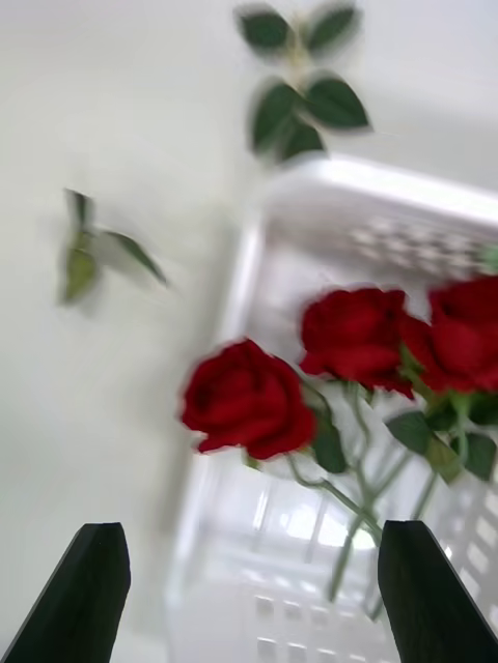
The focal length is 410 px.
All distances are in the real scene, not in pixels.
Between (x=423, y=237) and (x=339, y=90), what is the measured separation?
0.133m

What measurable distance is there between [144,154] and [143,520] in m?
0.313

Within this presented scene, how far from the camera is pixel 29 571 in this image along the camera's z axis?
1.222 ft

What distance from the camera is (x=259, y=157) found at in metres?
0.319

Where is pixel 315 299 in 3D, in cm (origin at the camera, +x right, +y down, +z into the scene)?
(5.8, -2.6, 32.7)

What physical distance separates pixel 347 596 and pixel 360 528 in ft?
0.226

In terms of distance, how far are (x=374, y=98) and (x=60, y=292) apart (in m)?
0.292

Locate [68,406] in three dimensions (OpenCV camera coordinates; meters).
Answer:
(-0.150, 0.064, 0.349)

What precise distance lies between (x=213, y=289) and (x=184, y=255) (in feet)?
0.118

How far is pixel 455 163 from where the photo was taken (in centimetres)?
31.7

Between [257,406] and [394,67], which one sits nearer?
[257,406]

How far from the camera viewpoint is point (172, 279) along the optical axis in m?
0.333

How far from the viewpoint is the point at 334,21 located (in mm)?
297

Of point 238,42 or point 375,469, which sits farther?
point 375,469

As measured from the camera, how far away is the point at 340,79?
0.305m

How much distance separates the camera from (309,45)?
0.991 feet

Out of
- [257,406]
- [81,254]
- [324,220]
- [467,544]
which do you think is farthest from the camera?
[467,544]

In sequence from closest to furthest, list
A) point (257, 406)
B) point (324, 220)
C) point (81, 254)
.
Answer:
point (257, 406), point (324, 220), point (81, 254)

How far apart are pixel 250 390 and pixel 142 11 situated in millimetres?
292

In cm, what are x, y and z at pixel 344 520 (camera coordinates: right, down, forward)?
(9.0, 16.8, 36.1)

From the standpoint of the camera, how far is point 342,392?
13.52 inches

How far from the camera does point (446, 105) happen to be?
31.0cm

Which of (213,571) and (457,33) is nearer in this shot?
(457,33)
